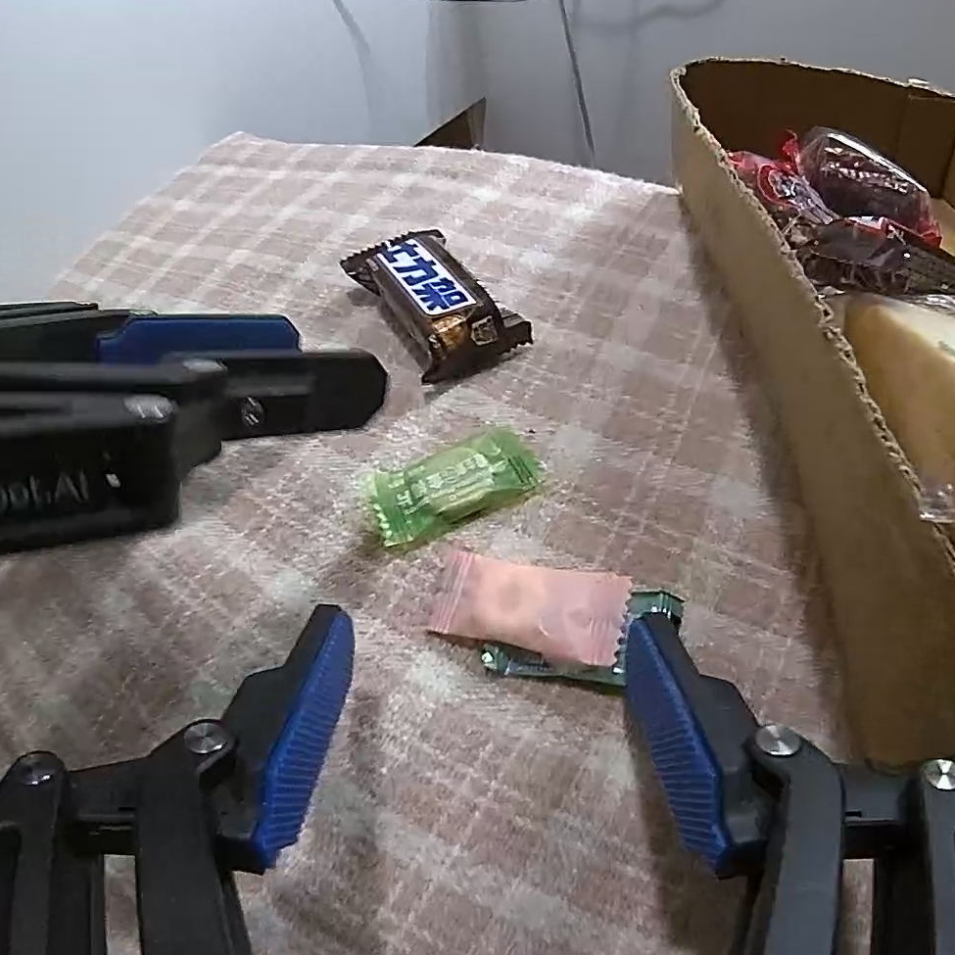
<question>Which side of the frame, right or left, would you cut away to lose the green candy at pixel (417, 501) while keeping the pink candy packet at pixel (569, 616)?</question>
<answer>Left</answer>
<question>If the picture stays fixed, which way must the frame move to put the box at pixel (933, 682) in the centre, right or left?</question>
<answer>Right</answer>
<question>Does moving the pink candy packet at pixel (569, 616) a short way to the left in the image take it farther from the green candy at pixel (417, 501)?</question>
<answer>No</answer>
